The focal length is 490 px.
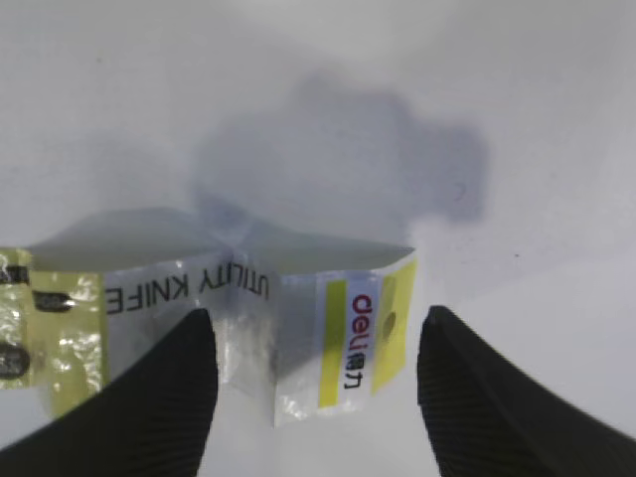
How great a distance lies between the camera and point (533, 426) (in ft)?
0.23

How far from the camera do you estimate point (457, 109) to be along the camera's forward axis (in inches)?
4.88

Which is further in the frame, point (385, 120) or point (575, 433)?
point (385, 120)

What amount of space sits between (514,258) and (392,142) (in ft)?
0.17

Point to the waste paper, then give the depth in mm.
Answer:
(298, 298), 112 mm

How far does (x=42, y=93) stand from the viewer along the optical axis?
4.24 inches

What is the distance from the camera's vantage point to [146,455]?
0.07 metres

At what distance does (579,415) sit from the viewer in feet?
0.24

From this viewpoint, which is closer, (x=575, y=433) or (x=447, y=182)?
(x=575, y=433)

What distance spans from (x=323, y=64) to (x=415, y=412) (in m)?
0.10

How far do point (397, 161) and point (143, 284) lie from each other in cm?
6.8

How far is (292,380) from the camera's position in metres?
0.12

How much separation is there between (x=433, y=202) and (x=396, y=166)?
0.048 ft

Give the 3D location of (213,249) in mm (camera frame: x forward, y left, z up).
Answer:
(124, 27, -8)

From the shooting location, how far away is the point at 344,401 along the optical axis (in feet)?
0.40

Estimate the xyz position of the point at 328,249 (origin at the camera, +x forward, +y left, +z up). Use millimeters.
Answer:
(129, -2, -8)

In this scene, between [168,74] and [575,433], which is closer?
[575,433]

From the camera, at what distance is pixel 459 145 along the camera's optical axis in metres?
0.13
